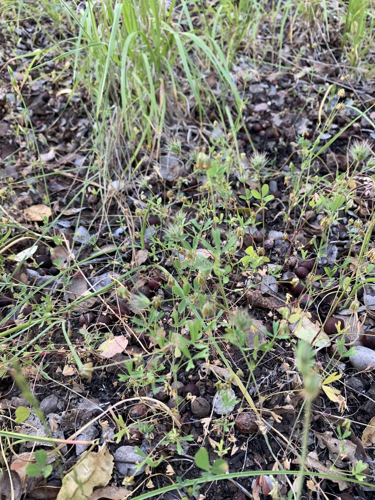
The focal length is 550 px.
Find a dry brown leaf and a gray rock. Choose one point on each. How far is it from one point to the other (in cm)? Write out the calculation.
Dry brown leaf: at (323, 470), depth ≈ 45.8 cm
Gray rock: at (127, 461), depth ≈ 47.1 cm
Gap across the image ≈ 16.6 cm
Depth gap = 47.1 - 45.8 = 1.3 cm
Total distance = √(gap across the image² + depth gap²) = √(16.6² + 1.3²) = 16.7 cm
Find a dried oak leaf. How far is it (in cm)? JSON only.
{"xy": [113, 346], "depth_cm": 53.6}
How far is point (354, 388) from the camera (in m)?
0.504
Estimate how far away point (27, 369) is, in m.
0.530
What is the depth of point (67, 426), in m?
0.494
